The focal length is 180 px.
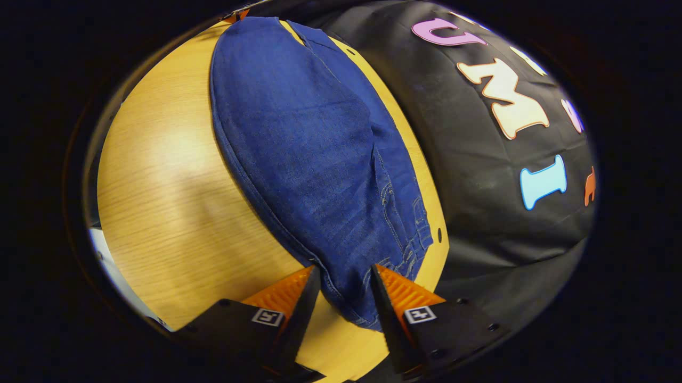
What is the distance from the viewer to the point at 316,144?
16.5 centimetres

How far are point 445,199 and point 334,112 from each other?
1.847ft

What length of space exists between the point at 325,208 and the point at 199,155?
0.412 ft

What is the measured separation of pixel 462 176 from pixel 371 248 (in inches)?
19.61

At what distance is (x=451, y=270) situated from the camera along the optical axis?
2.082 feet

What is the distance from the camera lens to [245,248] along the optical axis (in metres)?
0.106

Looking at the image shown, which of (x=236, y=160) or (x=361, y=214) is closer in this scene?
(x=236, y=160)

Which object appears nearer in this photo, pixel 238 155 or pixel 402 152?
pixel 238 155

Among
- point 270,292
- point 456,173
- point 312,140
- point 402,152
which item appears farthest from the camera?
point 456,173

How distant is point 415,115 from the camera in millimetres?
512

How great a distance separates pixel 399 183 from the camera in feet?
0.992

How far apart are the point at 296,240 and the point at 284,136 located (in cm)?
10.3

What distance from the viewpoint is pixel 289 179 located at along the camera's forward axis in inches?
5.35

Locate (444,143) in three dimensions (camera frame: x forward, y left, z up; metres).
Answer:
(0.482, -0.354, 0.204)

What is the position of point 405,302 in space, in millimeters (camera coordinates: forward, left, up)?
(77, -38, -73)

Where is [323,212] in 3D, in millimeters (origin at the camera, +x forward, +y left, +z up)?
(157, 17, -18)

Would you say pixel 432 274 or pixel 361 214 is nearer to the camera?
pixel 361 214

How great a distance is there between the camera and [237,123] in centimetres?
10.8

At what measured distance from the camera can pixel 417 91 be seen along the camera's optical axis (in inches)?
18.01

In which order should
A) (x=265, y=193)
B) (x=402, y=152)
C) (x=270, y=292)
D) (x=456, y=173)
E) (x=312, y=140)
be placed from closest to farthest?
(x=270, y=292)
(x=265, y=193)
(x=312, y=140)
(x=402, y=152)
(x=456, y=173)

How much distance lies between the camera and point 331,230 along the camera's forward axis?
0.520 feet

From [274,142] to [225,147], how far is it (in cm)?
4.3

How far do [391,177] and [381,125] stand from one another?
0.124 m
